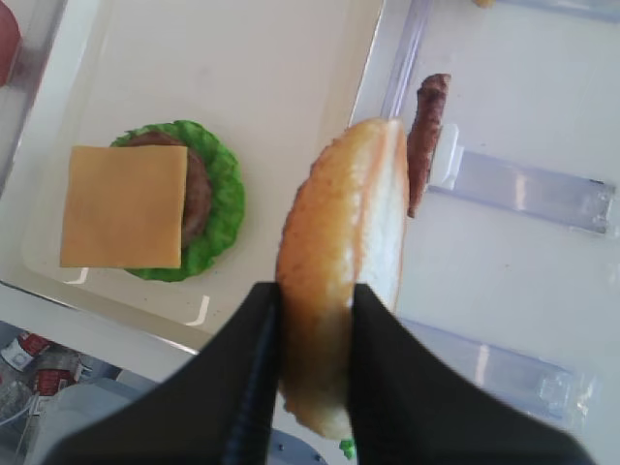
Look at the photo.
the point at (x=46, y=185) depth estimate	39.8 cm
the point at (x=425, y=355) depth estimate	8.4 cm
the point at (x=23, y=202) depth estimate	39.0 cm
the point at (x=536, y=113) depth estimate	33.6 cm
the point at (x=388, y=378) depth estimate	7.6 cm
the point at (x=138, y=299) depth estimate	37.5 cm
distance camera to the point at (x=571, y=124)	33.1 cm
direct distance the point at (x=388, y=378)–the point at (x=571, y=124)	31.9 cm
